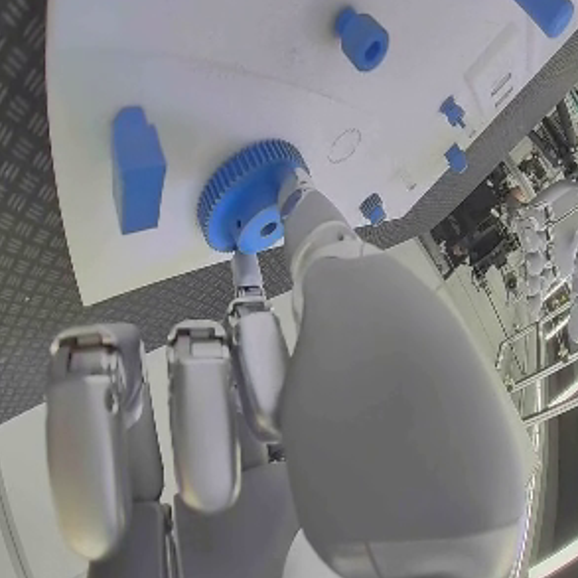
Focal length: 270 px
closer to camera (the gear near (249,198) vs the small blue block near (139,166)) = small blue block
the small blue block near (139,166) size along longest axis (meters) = 0.033
